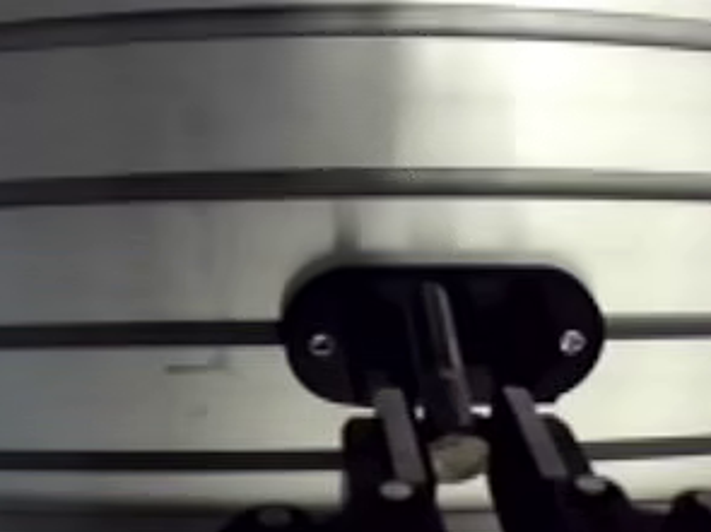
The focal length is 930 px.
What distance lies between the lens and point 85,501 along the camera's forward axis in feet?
1.051

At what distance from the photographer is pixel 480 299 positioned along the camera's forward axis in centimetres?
29.0

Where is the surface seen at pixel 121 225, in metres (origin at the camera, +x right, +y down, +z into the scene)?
(-0.072, -0.013, 0.281)

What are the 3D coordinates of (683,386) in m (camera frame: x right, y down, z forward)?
(0.119, 0.042, 0.318)

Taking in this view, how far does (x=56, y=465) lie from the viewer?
31.4cm

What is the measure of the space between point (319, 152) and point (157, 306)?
72mm

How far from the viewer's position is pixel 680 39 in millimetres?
276

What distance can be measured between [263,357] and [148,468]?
0.062 meters

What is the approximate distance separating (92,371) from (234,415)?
0.165ft

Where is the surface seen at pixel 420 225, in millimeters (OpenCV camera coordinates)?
(20, -13, 289)

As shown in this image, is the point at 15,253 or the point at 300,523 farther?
the point at 15,253

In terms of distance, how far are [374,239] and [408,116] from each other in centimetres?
4.1

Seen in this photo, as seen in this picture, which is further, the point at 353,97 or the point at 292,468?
the point at 292,468

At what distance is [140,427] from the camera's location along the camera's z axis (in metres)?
0.309

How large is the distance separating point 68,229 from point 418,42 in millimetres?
122

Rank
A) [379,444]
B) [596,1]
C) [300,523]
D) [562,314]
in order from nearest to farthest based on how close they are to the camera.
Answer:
[300,523]
[379,444]
[596,1]
[562,314]

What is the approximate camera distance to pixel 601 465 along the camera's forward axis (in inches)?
13.01

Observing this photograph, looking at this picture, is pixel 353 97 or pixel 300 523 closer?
pixel 300 523

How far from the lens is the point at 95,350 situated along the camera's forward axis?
297mm

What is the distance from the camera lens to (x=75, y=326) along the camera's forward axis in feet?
0.974

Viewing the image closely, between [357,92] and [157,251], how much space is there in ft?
0.260

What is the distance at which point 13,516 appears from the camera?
0.319 metres

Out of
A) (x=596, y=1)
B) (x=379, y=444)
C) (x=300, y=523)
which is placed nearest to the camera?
(x=300, y=523)
